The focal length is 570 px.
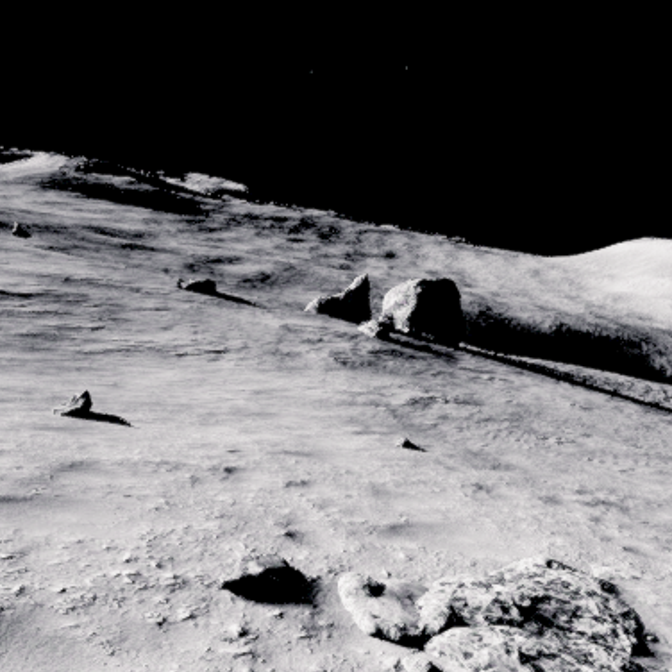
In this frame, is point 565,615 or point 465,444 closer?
point 565,615

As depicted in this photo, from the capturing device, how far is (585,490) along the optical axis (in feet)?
35.4

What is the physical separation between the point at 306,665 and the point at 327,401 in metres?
15.1

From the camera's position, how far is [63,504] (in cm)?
559

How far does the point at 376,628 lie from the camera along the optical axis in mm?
3881

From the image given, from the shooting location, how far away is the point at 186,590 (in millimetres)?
4129

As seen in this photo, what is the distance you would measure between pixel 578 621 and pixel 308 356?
941 inches

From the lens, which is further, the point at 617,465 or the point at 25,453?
the point at 617,465

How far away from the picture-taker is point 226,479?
7830 millimetres

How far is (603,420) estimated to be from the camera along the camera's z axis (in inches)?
957

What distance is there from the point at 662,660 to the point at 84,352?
19450 mm

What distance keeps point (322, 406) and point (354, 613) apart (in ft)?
44.1

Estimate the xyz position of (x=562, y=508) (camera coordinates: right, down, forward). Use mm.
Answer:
(3355, 2559, 9044)

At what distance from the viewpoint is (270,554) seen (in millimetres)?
4837

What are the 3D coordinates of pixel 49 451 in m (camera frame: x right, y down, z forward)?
(-3.89, 1.54, 7.63)

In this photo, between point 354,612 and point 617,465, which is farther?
point 617,465

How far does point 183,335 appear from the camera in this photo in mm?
27348

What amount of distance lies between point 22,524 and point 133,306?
29650 millimetres

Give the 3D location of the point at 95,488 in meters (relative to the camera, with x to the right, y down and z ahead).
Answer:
(-2.69, 1.69, 6.35)

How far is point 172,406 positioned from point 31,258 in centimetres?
4123

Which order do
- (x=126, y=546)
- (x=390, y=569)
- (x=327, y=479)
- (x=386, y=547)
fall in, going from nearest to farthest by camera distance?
(x=126, y=546) < (x=390, y=569) < (x=386, y=547) < (x=327, y=479)

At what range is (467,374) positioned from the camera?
32.5 meters

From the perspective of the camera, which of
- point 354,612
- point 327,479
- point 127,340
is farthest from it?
point 127,340
